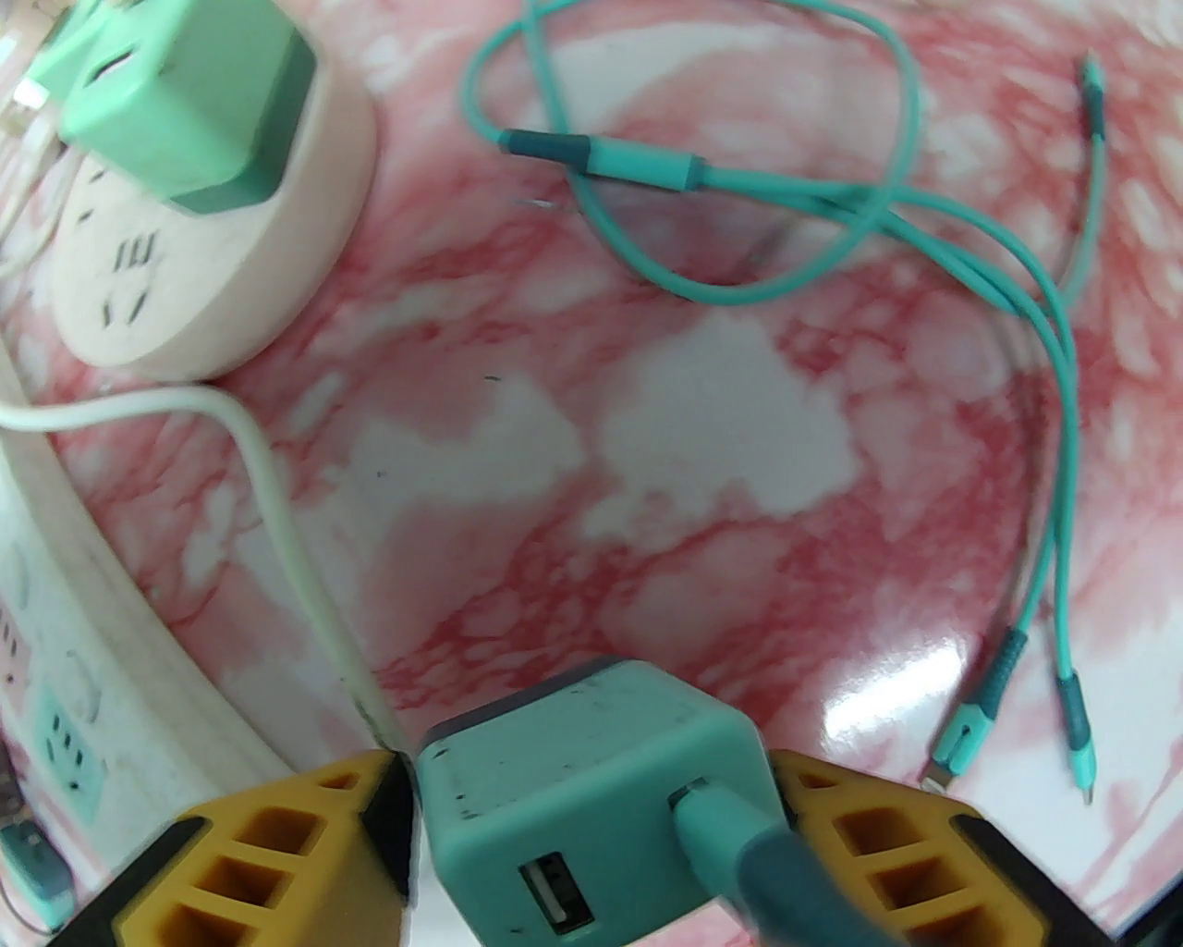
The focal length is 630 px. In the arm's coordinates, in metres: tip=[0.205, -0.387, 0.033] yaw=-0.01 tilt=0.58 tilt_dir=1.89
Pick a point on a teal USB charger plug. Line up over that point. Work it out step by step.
Teal USB charger plug: at (574, 794)
Going straight down, the gripper lands at: (540, 763)
Error right in the image ≈ 0.011 m
Error up in the image ≈ 0.010 m (measured parallel to the ground, though from here the point appears below the landing spot)
Image right, in the arm's axes = (cos(yaw), sin(yaw)) = (cos(-0.01), sin(-0.01)) = (1.000, -0.010)
Image up, in the arm's axes = (-sin(yaw), cos(yaw)) = (0.010, 1.000)
Move = error right × image right + error up × image up = 0.011 × (1.000, -0.010) + 0.010 × (0.010, 1.000) = (0.011, 0.010) m
New position = tip + move = (0.205, -0.387) + (0.011, 0.010) = (0.216, -0.377) m
Length of the move = √(0.011² + 0.010²) = 0.015 m
Already lined up (within 0.02 m)? 0.015 < 0.02, so yes
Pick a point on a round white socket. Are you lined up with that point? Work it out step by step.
Round white socket: at (185, 277)
Going straight down, the gripper lands at: (540, 763)
Error right in the image ≈ -0.075 m
Error up in the image ≈ 0.087 m
Image right, in the arm's axes = (cos(yaw), sin(yaw)) = (cos(-0.01), sin(-0.01)) = (1.000, -0.010)
Image up, in the arm's axes = (-sin(yaw), cos(yaw)) = (0.010, 1.000)
Move = error right × image right + error up × image up = -0.075 × (1.000, -0.010) + 0.087 × (0.010, 1.000) = (-0.074, 0.088) m
New position = tip + move = (0.205, -0.387) + (-0.074, 0.088) = (0.131, -0.299) m
Length of the move = √((-0.074)² + 0.088²) = 0.115 m
Lined up (within 0.02 m)? 0.115 ≥ 0.02, so no
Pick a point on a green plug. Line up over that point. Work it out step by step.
Green plug: at (194, 101)
Going straight down, the gripper lands at: (540, 763)
Error right in the image ≈ -0.049 m
Error up in the image ≈ 0.103 m
Image right, in the arm's axes = (cos(yaw), sin(yaw)) = (cos(-0.01), sin(-0.01)) = (1.000, -0.010)
Image up, in the arm's axes = (-sin(yaw), cos(yaw)) = (0.010, 1.000)
Move = error right × image right + error up × image up = -0.049 × (1.000, -0.010) + 0.103 × (0.010, 1.000) = (-0.048, 0.103) m
New position = tip + move = (0.205, -0.387) + (-0.048, 0.103) = (0.157, -0.284) m
Length of the move = √((-0.048)² + 0.103²) = 0.114 m
Already lined up (within 0.02 m)? 0.114 ≥ 0.02, so no
